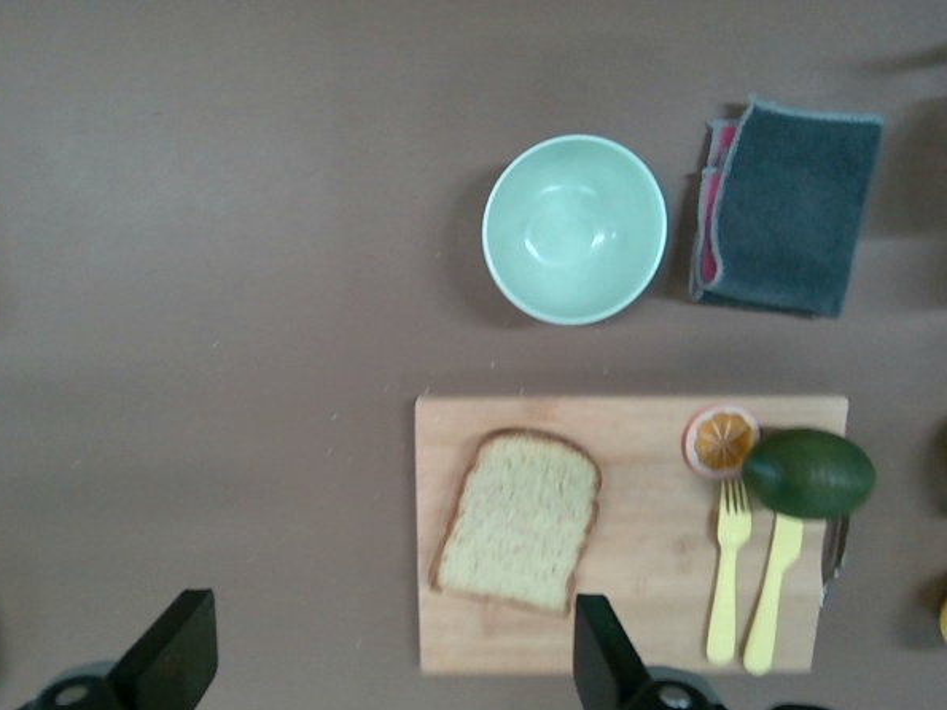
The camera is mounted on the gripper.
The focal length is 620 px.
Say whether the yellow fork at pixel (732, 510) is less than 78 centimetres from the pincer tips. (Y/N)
Y
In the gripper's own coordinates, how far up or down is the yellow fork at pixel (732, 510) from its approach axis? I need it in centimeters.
down 7.4
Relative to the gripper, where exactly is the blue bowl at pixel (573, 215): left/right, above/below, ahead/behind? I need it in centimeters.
right 10.8, up 14.7, forward 29.2
